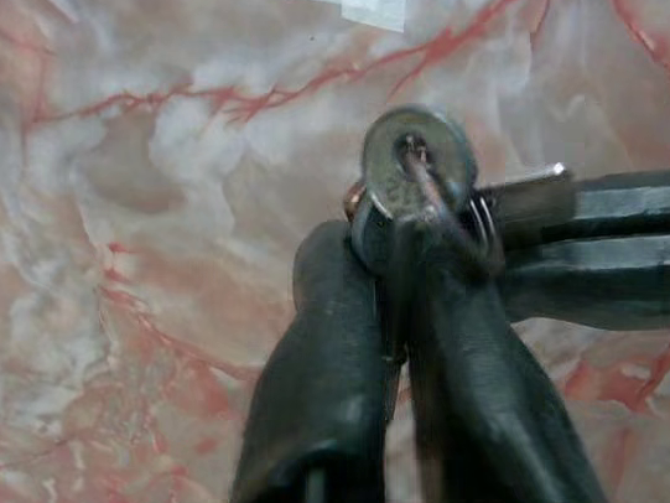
Distance of point (121,201) from the lens?
Answer:
13 inches.
I want to know how far point (114,307) is from the camera.
Answer:
15 inches.
If I'm looking through this camera, how far away is point (99,217)?
Answer:
13 inches.
Is point (187,36) more in the foreground than point (456,146)?
Answer:
No.
Is distance camera to point (457,17) smaller than 20 inches?
Answer:
Yes.
Estimate the distance between the camera and point (135,39).
Answer:
11 inches.
